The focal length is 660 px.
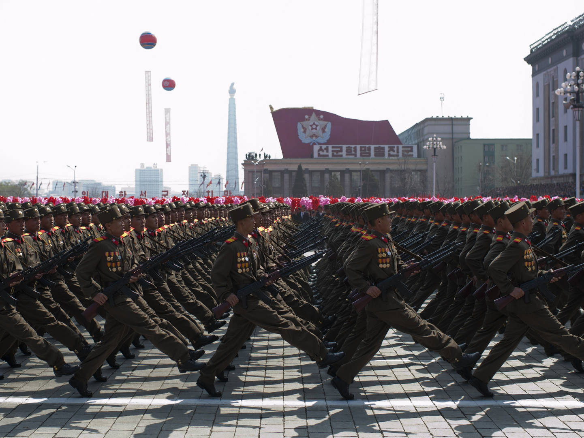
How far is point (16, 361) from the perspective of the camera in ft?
25.8

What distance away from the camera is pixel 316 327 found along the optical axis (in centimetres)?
893

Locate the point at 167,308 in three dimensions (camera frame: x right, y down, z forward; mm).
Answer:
(-1457, 1050, 7683)

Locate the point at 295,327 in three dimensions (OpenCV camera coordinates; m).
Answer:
(0.03, 1.06, 6.46)

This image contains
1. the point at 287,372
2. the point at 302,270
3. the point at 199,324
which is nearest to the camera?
the point at 287,372

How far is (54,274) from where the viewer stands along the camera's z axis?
8312 millimetres

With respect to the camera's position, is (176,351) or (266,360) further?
(266,360)

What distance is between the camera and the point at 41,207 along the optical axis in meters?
10.4

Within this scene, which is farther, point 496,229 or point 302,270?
point 302,270

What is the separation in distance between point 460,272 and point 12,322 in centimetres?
553

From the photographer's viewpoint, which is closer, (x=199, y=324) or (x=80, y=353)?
(x=80, y=353)

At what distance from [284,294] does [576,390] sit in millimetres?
3717

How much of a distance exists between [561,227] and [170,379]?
6102 mm

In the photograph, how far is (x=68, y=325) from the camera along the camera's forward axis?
295 inches

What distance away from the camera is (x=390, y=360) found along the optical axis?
818 centimetres

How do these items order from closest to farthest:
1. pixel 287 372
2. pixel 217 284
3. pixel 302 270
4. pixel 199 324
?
1. pixel 217 284
2. pixel 287 372
3. pixel 199 324
4. pixel 302 270

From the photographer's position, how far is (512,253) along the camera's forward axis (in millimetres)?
6240

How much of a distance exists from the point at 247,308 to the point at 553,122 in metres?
61.5

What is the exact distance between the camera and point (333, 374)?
711 cm

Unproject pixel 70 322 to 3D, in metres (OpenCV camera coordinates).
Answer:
(-2.60, 1.22, 7.71)

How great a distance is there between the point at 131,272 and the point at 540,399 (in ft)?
13.5

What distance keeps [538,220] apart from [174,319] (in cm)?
624

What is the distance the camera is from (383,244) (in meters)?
6.41
